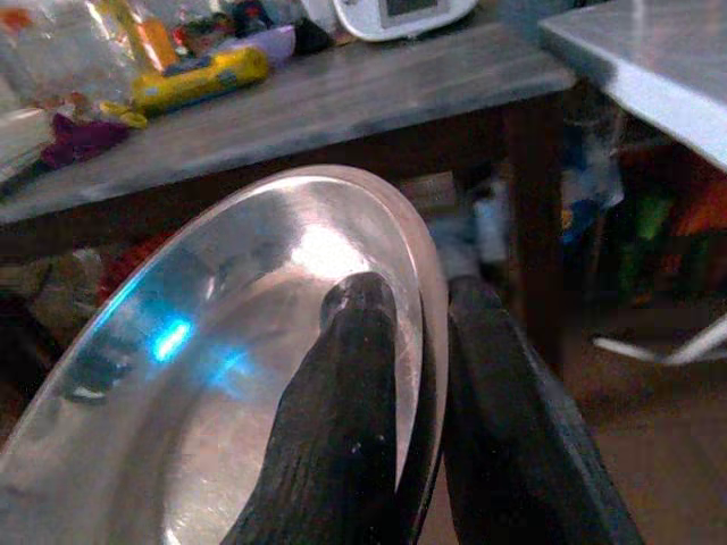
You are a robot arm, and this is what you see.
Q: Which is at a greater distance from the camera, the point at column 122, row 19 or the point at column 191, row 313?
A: point at column 122, row 19
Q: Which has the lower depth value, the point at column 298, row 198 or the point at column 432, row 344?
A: point at column 432, row 344
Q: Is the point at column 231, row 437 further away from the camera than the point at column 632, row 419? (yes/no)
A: no
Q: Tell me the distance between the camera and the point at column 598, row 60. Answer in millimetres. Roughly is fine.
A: 531
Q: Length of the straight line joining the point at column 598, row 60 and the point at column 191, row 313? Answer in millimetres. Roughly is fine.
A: 548
